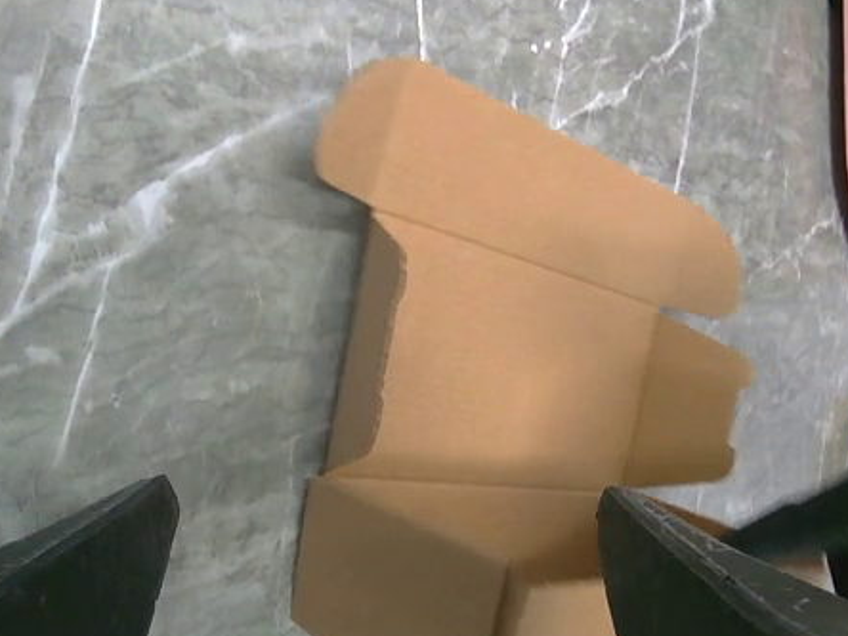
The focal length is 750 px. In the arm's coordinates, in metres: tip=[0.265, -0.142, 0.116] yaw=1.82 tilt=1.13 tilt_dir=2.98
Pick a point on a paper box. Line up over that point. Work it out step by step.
Paper box: at (510, 386)
Where the gripper would land: (171, 488)
Gap right in the image ≈ 0.125 m
Gap up in the image ≈ 0.040 m
Image right, in the arm's axes = (cos(yaw), sin(yaw)) = (cos(1.82), sin(1.82)) = (-0.247, 0.969)
Image up, in the arm's axes = (-sin(yaw), cos(yaw)) = (-0.969, -0.247)
Move = gap right × image right + gap up × image up = 0.125 × (-0.247, 0.969) + 0.040 × (-0.969, -0.247) = (-0.070, 0.111) m
Goal = tip + move = (0.265, -0.142) + (-0.070, 0.111) = (0.195, -0.031) m
Distance to move = √((-0.070)² + 0.111²) = 0.131 m
Lined up to begin with (within 0.02 m)? 0.131 ≥ 0.02, so no
